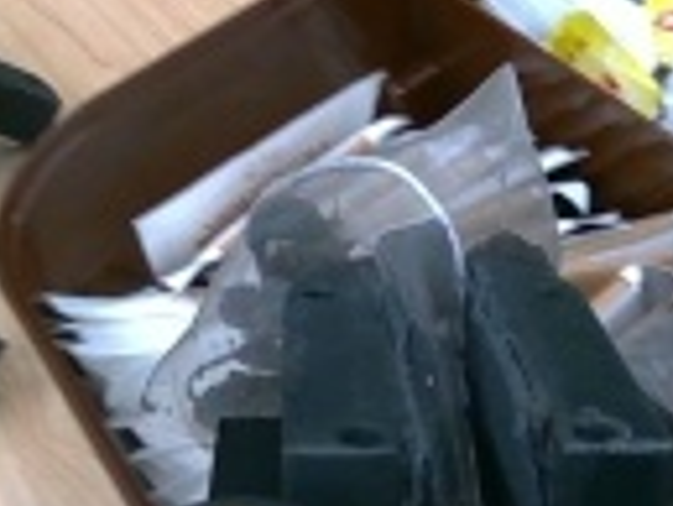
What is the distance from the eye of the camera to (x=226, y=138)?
27.7cm

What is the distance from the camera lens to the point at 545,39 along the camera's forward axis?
272 mm

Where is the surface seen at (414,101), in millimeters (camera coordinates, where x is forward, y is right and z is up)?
(298, 20, 40)

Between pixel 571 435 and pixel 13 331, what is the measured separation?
25.9cm

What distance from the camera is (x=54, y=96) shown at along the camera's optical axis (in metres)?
0.347

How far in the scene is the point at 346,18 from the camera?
0.927 feet

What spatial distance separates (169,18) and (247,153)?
0.481 feet

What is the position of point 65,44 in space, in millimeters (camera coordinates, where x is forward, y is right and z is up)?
(394, -94, 72)

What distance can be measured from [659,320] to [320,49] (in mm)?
125

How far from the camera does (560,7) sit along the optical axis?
27.2 cm

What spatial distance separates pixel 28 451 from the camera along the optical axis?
282 mm

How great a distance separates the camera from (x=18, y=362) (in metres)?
0.302

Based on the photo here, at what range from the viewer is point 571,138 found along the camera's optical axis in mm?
251
